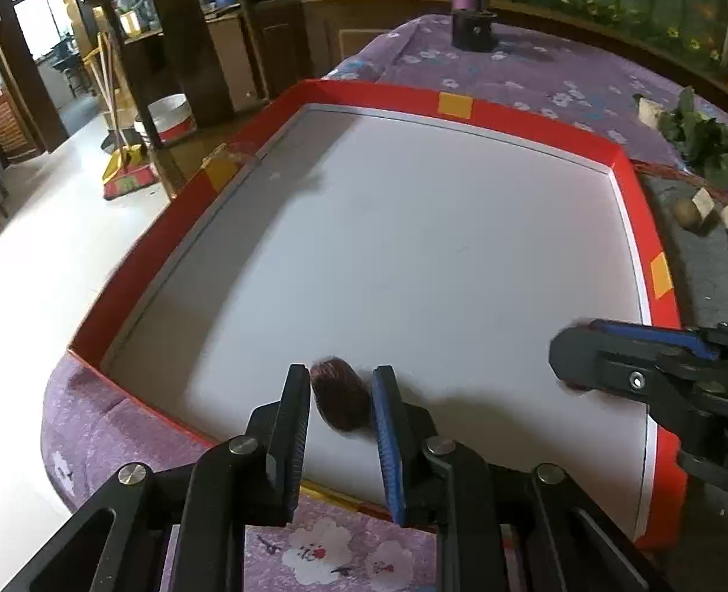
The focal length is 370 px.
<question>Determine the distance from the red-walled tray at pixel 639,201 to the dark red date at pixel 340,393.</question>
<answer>Going straight from the red-walled tray at pixel 639,201 to the dark red date at pixel 340,393 covers 22.0 centimeters.</answer>
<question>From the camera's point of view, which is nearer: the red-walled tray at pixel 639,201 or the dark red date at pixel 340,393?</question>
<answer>In the comparison between the red-walled tray at pixel 639,201 and the dark red date at pixel 340,393, the closer to the camera is the dark red date.</answer>
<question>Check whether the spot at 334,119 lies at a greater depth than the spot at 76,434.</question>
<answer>Yes</answer>
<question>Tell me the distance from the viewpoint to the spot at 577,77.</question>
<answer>The distance from the camera to the spot at 577,77 is 38.4 centimeters.</answer>
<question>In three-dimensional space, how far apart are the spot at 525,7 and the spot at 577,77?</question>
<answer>The spot at 525,7 and the spot at 577,77 are 89.5 centimeters apart.</answer>
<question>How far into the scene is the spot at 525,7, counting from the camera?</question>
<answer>Measured from the camera, the spot at 525,7 is 88.0 centimeters away.</answer>
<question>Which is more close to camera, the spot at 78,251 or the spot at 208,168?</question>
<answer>Comparing how far the spot at 78,251 and the spot at 208,168 are from the camera, the nearer is the spot at 208,168.</answer>
